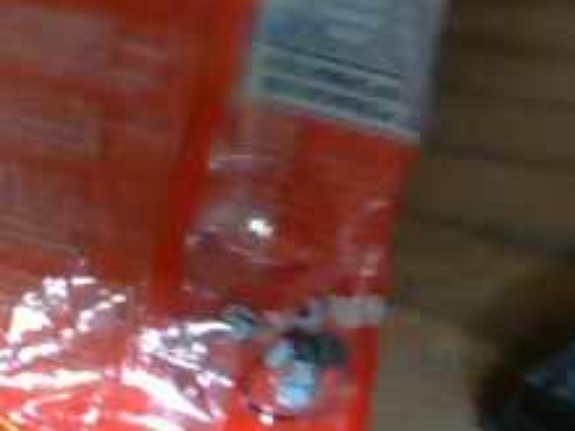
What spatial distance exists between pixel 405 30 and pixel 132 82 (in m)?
0.04

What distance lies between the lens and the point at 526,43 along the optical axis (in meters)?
0.18

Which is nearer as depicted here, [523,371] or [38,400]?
[38,400]

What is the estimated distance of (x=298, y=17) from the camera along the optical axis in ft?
0.45

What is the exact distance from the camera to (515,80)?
0.18 meters

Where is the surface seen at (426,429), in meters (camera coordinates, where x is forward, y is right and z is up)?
(0.184, 0.026, -0.042)

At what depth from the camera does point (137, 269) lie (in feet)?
0.45

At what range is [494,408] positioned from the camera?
0.19 meters

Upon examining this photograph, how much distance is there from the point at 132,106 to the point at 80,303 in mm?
33

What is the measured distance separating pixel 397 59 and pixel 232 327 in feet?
0.17

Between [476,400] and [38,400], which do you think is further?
[476,400]

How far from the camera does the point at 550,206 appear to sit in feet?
0.60

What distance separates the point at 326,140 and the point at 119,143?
1.28 inches

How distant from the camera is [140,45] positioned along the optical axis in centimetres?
13.1

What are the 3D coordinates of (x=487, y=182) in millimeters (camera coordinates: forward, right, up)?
(182, 38, 7)

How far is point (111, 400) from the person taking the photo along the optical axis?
0.465ft

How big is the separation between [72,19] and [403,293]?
0.09m

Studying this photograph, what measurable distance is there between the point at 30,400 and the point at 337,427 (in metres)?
0.05

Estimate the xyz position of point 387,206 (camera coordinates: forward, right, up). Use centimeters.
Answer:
(14.6, 1.5, 0.2)

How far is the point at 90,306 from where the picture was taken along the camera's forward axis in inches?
5.34

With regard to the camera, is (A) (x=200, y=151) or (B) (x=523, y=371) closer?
(A) (x=200, y=151)
